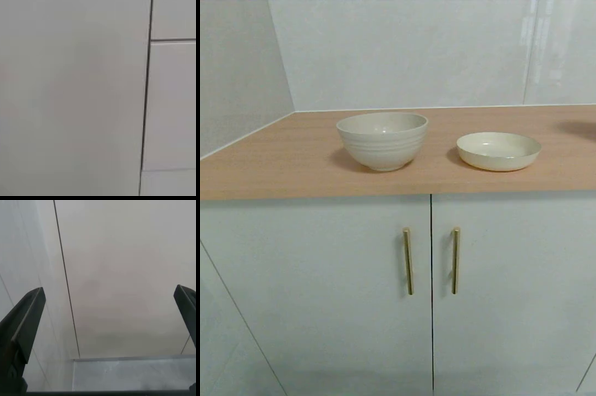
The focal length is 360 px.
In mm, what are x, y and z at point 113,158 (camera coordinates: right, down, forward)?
(27, 103, 606)

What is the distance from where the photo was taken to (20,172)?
0.625 m

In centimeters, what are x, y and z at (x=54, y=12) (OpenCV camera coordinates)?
(-5.1, -10.0, 42.9)

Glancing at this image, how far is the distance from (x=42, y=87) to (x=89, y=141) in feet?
0.422

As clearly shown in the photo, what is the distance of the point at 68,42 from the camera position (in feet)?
1.496

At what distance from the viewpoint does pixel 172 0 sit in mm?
423

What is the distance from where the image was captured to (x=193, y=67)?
0.482m

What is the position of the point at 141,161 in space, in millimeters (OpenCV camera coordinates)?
(75, 110, 616)

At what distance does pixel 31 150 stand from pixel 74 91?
144 mm

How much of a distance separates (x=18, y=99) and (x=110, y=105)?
13.3cm

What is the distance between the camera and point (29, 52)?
18.27 inches

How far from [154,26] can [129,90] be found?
10.4 cm

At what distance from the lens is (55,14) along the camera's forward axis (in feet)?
1.414

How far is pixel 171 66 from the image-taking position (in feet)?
1.576

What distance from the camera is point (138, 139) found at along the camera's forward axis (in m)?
0.574

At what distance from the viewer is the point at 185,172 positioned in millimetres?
631
